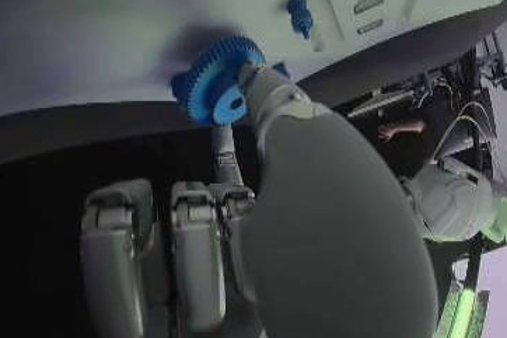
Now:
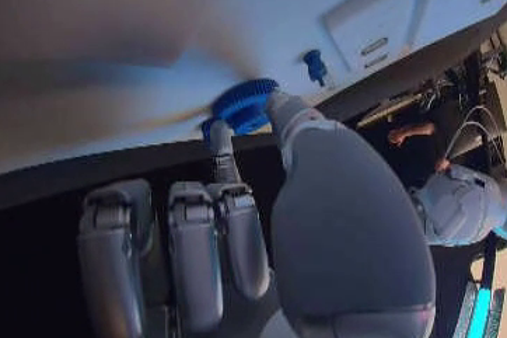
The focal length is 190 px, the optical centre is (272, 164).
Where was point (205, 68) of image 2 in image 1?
[167, 0]
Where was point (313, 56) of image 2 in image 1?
[297, 4]
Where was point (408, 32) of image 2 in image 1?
[406, 0]
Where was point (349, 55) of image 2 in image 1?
[340, 9]
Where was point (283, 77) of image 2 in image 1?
[261, 31]
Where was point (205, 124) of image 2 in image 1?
[175, 81]
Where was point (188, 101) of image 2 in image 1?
[152, 46]
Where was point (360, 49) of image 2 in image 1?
[353, 4]
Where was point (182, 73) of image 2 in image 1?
[141, 5]
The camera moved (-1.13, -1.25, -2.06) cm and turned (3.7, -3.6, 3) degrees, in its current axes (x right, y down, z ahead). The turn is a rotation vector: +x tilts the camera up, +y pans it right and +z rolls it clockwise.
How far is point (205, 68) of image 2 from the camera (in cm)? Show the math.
Same point in image 1: (167, 0)
Lens distortion: too large to triangulate
Estimated depth ≈ 9.8 cm
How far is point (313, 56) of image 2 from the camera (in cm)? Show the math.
Same point in image 1: (297, 4)
Lens distortion: too large to triangulate
Estimated depth ≈ 12.7 cm
